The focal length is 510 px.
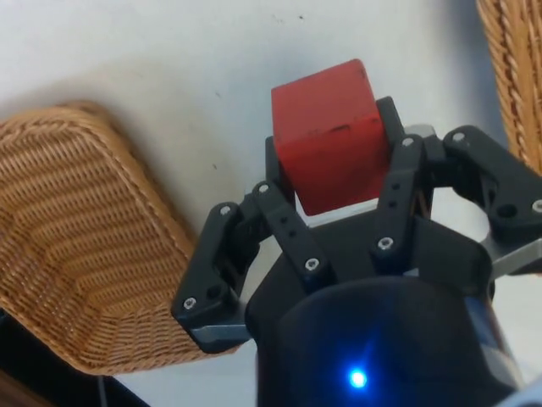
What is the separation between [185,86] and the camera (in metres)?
0.382

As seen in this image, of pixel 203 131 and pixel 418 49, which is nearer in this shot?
pixel 418 49

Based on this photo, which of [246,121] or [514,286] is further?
[514,286]

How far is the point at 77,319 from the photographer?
1.758 ft

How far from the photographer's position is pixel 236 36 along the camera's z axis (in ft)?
1.162

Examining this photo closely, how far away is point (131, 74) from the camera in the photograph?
1.235 feet

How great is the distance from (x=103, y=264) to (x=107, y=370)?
11.8cm

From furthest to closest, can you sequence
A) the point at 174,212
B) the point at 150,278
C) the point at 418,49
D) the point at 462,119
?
the point at 150,278 → the point at 174,212 → the point at 462,119 → the point at 418,49

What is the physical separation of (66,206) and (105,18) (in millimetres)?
178

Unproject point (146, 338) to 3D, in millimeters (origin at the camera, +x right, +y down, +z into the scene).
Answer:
(-133, 133, 544)

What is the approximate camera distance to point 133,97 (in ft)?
1.276

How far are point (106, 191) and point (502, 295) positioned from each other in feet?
1.346

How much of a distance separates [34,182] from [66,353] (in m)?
0.189

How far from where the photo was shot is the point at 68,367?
34.45 inches

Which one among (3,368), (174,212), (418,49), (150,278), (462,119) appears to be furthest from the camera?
(3,368)

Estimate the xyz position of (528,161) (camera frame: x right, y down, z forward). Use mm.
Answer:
(169, -34, 344)

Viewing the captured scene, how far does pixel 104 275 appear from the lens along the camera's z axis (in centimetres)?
51.9

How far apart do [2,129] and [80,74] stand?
7.2cm

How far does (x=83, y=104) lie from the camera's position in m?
0.382

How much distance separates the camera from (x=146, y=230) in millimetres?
472

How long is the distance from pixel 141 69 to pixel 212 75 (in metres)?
0.051

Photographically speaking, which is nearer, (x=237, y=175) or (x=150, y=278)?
(x=237, y=175)

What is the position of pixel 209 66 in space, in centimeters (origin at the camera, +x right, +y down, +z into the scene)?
(-4.5, -10.5, 37.0)
